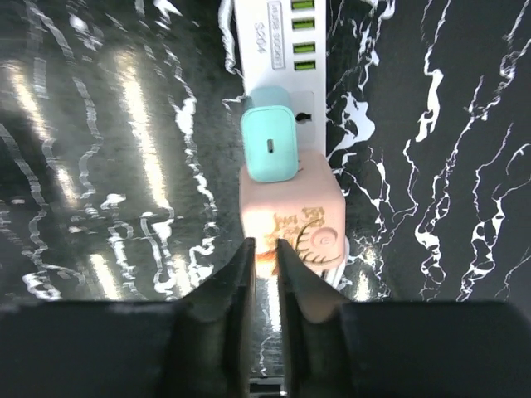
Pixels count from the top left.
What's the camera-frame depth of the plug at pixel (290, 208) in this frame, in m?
It's 0.17 metres away.
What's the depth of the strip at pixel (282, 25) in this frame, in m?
It's 0.18 metres away.
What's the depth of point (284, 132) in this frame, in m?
It's 0.17 metres away.
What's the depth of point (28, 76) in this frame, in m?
It's 0.22 metres away.
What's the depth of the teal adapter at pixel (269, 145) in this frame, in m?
It's 0.17 metres away.
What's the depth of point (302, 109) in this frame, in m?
It's 0.20 metres away.
